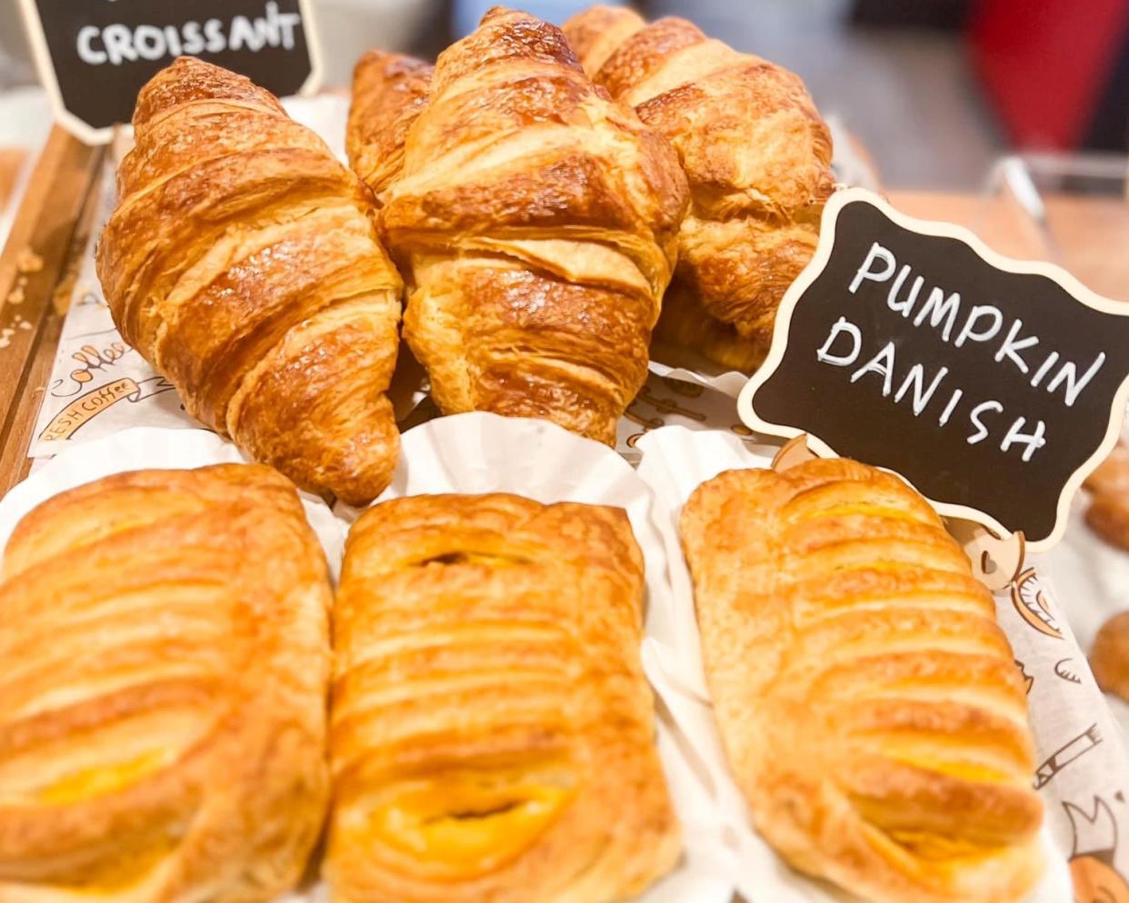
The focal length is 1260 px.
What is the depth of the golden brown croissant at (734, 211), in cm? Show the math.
Edge pixels: (624, 6), (727, 369)
Actual size ≈ 12.0 cm
Size in the image = √((727 − 624)² + (369 − 6)²) = 377 px
Depth = focal length × actual size / size in the image = 1260 × 12.0 / 377 = 40.1 cm
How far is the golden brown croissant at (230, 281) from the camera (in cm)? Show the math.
Edge pixels: (123, 160), (398, 463)
Actual size ≈ 11.3 cm
Size in the image = √((398 − 123)² + (463 − 160)²) = 409 px
Depth = focal length × actual size / size in the image = 1260 × 11.3 / 409 = 34.8 cm
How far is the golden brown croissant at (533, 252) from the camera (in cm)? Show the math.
Edge pixels: (528, 13), (528, 417)
Actual size ≈ 11.5 cm
Size in the image = 417 − 13 = 404 px
Depth = focal length × actual size / size in the image = 1260 × 11.5 / 404 = 35.9 cm
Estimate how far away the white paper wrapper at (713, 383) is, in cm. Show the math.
Edge pixels: (650, 361), (743, 388)
Actual size ≈ 3.2 cm
Size in the image = √((743 − 650)² + (388 − 361)²) = 97 px
Depth = focal length × actual size / size in the image = 1260 × 3.2 / 97 = 41.6 cm
